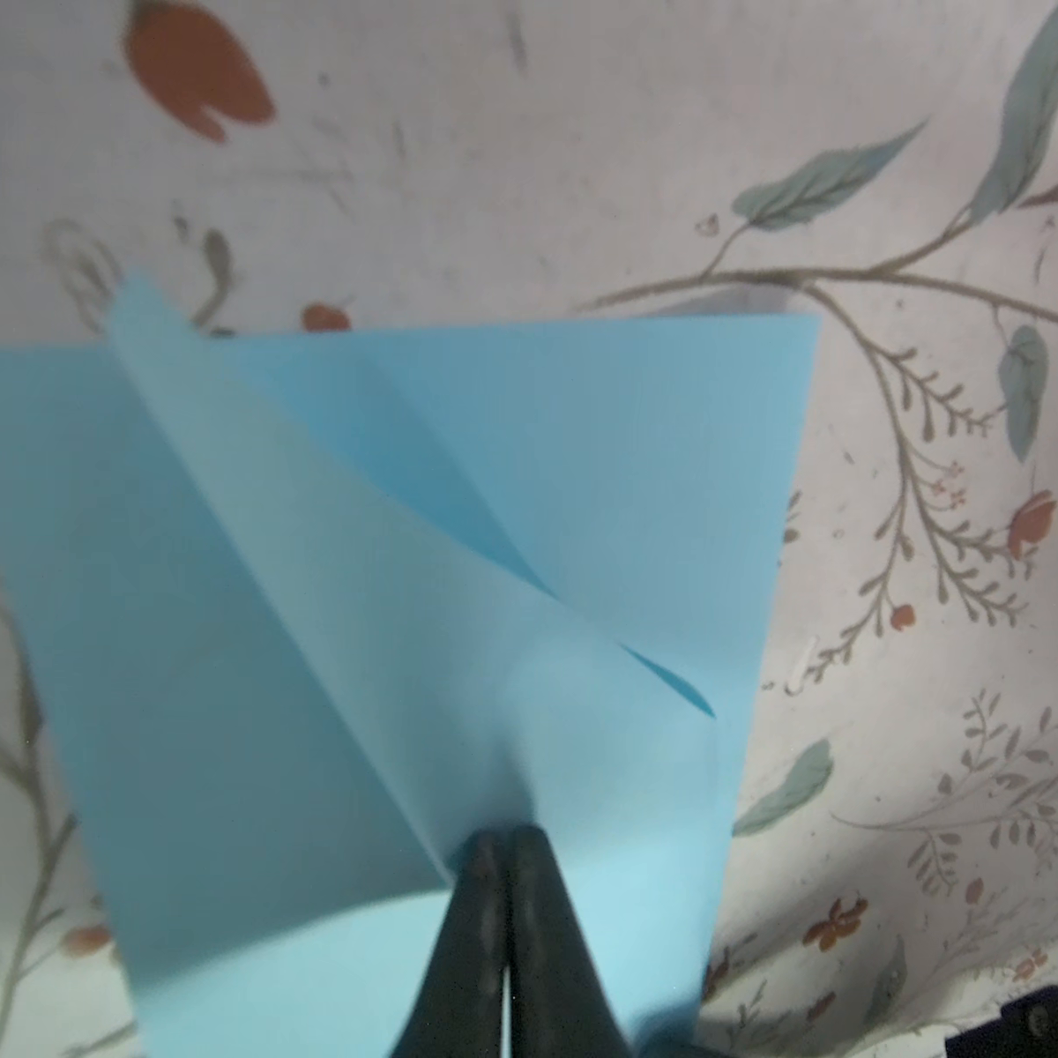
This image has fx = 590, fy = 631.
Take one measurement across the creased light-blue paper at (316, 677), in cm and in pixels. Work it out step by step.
True size: about 10.2 cm
Edge pixels: (31, 660), (752, 703)
Size in pixels = sqrt((752 - 31)^2 + (703 - 660)^2) = 722 px
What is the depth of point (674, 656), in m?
0.093
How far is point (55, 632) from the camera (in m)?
0.066
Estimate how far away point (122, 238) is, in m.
0.056
